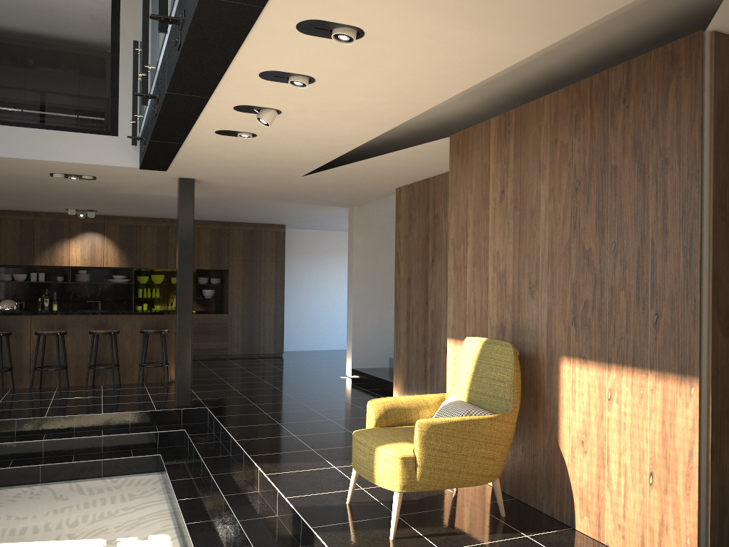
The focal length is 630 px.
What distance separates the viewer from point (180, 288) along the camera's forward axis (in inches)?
292

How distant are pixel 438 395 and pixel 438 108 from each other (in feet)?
8.39

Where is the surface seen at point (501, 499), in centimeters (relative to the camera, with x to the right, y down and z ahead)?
(86, 137, 398)

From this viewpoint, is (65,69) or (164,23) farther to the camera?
(65,69)

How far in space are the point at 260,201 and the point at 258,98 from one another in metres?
5.24

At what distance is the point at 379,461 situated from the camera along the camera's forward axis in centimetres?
371

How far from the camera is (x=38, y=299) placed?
38.7ft

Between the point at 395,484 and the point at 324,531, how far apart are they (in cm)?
51

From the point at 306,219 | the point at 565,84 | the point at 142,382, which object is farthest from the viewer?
the point at 306,219

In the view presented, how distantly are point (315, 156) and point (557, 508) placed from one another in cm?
381

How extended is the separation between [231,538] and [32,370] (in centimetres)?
551

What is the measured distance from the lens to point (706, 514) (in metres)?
3.04

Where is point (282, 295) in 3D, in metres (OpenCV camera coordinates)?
(-1.68, 0.28, 12.93)

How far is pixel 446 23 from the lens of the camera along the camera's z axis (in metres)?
3.00

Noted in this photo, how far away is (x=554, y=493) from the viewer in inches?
156

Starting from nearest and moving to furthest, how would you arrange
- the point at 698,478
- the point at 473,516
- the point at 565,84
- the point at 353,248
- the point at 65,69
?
the point at 698,478, the point at 473,516, the point at 565,84, the point at 353,248, the point at 65,69

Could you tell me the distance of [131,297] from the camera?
12.6 metres

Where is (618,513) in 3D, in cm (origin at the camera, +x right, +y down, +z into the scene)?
(139, 127, 347)

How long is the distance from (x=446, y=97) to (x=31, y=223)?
31.2ft

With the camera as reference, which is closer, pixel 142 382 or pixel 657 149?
pixel 657 149

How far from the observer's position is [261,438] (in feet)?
19.5

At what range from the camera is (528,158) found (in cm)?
424

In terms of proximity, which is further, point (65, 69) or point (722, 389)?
point (65, 69)
